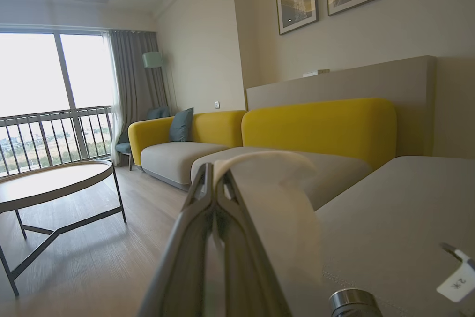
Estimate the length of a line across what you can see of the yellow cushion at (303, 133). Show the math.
Actual size ≈ 108.6 cm
Edge pixels: (242, 133), (396, 133)
Size in pixels = 396 − 242 = 154 px
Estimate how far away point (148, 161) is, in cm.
247.6
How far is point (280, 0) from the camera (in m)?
2.117
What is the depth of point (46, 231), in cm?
139.1
